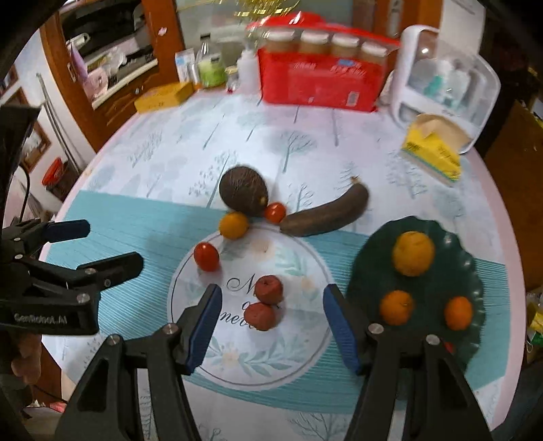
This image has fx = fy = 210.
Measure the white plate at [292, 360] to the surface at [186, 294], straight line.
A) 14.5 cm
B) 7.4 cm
A

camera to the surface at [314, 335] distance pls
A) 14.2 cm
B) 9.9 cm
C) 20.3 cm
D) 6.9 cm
C

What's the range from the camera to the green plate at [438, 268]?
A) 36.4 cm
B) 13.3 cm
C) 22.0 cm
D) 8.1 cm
C

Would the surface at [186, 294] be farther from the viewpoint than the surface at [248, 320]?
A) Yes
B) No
A

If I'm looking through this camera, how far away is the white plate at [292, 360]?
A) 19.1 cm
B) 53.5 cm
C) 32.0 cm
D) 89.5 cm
A

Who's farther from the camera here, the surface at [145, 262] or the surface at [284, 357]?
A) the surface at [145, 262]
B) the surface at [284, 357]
A

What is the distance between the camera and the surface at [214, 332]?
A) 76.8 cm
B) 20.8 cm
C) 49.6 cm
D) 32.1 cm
B

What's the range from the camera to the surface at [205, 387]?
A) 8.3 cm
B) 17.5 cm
B

